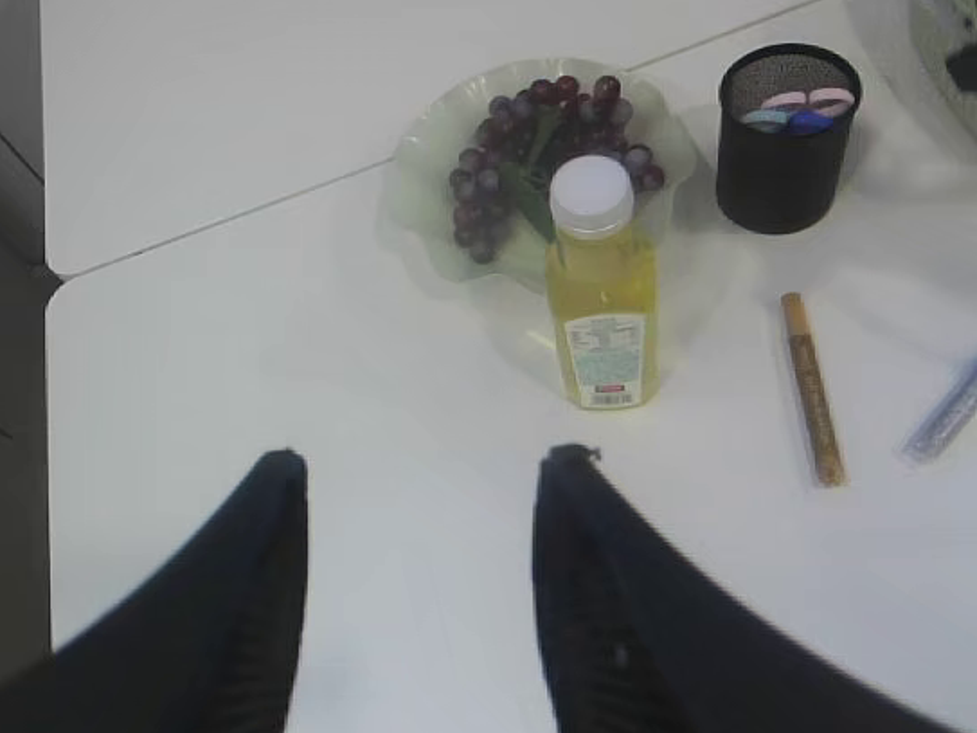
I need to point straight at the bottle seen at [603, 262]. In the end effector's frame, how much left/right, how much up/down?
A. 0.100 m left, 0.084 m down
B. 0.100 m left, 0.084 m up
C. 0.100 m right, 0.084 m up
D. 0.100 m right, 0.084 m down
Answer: D
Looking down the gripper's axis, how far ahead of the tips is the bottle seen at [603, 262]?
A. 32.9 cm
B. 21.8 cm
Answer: A
